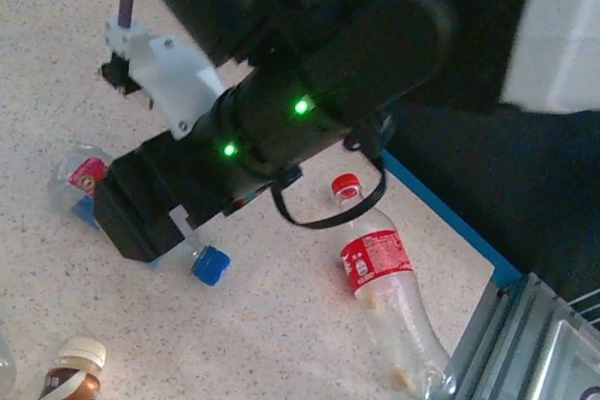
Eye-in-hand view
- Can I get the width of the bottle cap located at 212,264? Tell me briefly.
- That'd be about 25 mm.
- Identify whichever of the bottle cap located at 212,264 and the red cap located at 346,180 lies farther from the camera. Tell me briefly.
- I'd go with the red cap.
